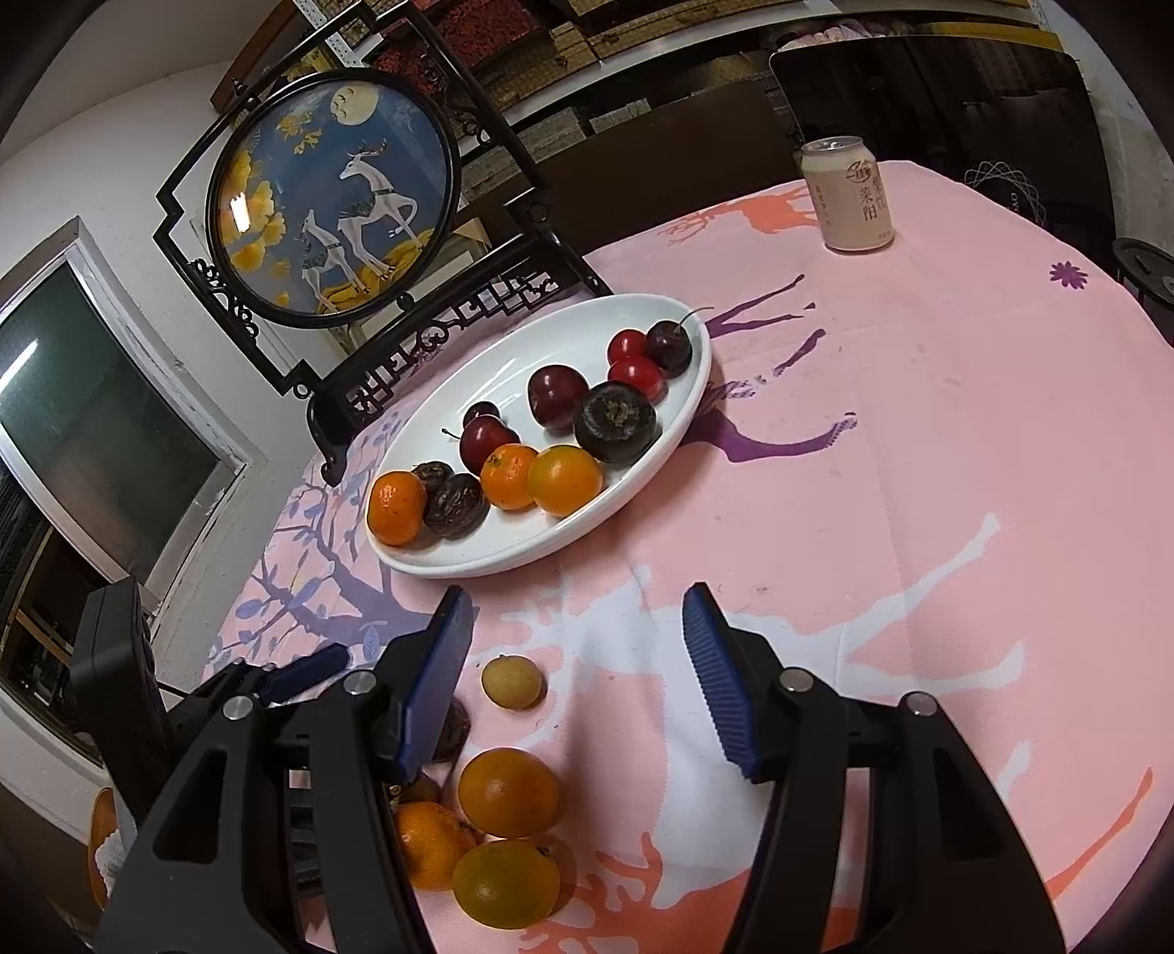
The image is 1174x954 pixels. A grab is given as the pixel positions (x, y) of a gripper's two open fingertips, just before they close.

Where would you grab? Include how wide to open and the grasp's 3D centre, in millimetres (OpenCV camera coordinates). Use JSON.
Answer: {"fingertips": [[497, 731], [545, 641]], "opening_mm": 46, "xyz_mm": [-26, 89, 179]}

